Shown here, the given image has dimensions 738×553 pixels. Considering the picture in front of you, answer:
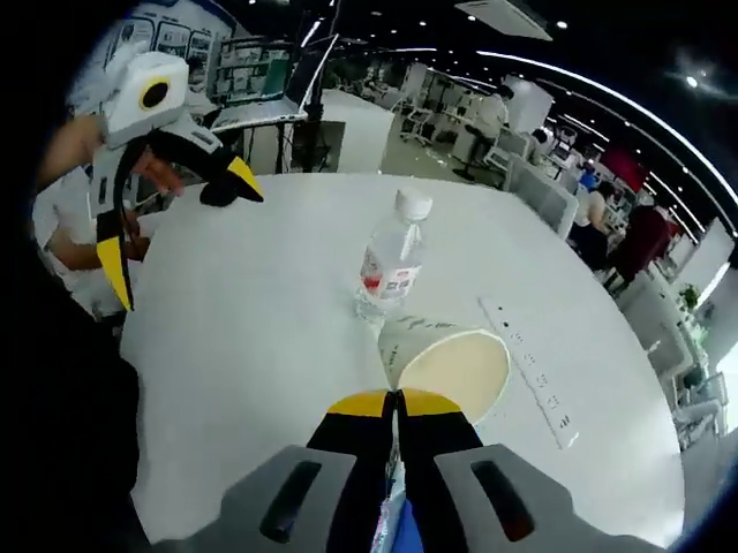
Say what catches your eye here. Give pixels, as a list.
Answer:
- paper cup (447, 368)

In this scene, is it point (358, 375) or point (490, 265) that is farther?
point (490, 265)

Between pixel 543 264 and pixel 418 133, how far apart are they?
4052 mm

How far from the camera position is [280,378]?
0.806 ft

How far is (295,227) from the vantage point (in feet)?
1.389

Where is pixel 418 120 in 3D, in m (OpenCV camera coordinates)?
(0.514, -2.848, 3.606)

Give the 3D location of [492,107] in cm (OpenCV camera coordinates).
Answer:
(143.5, -240.5, 251.0)

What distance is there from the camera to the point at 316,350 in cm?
28.2

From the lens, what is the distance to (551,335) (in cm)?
40.6

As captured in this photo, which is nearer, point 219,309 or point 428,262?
point 219,309

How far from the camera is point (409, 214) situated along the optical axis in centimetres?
21.9

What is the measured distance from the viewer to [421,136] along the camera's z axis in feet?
12.270

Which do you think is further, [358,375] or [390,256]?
[358,375]

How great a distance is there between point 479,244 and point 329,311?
386 millimetres

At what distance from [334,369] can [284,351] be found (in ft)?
0.215

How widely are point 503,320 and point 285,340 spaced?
1.156 ft

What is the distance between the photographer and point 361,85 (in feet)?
10.557

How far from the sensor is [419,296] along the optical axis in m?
0.384
